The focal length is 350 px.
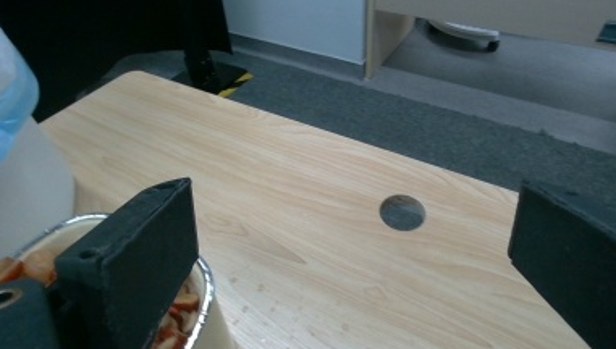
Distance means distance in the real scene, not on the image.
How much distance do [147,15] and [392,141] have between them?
4.159 feet

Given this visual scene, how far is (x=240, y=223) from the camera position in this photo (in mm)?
390

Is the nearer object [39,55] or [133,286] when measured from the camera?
[133,286]

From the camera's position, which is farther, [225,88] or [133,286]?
[225,88]

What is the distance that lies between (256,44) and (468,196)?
1.705 metres

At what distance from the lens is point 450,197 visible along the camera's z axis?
0.390 metres

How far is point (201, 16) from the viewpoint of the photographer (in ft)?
4.900

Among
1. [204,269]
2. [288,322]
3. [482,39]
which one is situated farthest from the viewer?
[482,39]

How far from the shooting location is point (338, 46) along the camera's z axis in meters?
1.600

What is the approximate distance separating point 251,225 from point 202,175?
10.7 centimetres

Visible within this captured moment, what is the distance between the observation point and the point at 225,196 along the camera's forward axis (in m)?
0.420

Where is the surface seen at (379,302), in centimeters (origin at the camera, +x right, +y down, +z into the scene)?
(6.5, 11.6, 31.7)

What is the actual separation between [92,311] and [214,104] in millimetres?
524

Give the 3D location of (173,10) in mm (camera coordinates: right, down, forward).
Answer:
(-564, -692, 1484)

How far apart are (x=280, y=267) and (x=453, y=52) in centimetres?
173.8

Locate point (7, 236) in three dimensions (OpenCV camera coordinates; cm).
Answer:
(-27.8, 5.8, 33.4)

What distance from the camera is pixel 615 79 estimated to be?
148.4 centimetres

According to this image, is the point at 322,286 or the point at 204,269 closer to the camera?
the point at 204,269

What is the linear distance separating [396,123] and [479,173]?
0.376 metres

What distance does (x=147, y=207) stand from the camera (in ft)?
0.247

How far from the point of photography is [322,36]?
1612 mm

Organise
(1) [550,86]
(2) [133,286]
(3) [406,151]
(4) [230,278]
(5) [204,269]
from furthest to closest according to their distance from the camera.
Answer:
(1) [550,86] > (3) [406,151] > (4) [230,278] > (5) [204,269] > (2) [133,286]

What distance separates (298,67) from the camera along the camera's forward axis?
5.802ft
